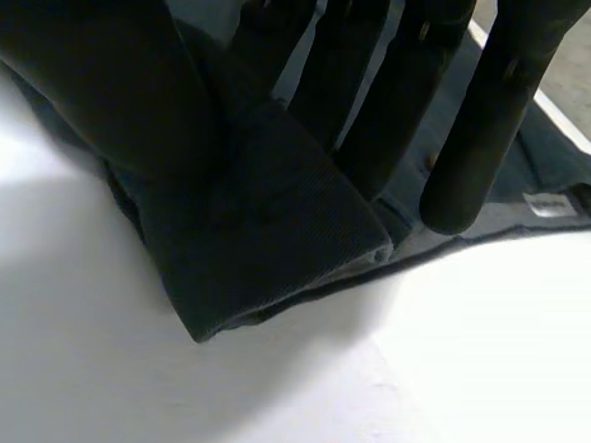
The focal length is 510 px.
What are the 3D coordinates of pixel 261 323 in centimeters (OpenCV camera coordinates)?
(-1.0, 2.8, 14.0)

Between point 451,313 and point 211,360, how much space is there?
10.3 centimetres

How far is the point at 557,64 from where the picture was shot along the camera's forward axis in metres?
0.60

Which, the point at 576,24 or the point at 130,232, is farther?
the point at 576,24

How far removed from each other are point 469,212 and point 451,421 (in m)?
0.07

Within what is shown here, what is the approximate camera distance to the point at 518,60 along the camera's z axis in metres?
0.11

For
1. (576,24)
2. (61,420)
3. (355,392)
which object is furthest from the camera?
(576,24)

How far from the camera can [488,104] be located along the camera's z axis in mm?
119

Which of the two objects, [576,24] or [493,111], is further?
[576,24]

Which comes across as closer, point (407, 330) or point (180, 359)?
point (180, 359)

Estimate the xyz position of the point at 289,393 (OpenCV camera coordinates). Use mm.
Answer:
(-2, 45, 132)

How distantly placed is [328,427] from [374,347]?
1.31 inches

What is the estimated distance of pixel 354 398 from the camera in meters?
0.14

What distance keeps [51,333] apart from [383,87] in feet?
0.33

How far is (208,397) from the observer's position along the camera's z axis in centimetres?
12.1

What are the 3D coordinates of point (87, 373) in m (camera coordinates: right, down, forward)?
(-0.046, 0.033, 0.110)

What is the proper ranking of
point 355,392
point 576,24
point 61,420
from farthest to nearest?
point 576,24 → point 355,392 → point 61,420

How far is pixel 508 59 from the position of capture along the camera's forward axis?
11.5 centimetres

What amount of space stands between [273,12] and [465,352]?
13.2 cm

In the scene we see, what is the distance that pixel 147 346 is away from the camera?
12.0 centimetres

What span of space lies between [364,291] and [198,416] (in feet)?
0.24

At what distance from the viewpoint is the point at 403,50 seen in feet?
0.42

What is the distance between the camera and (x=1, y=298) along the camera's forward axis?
0.11m
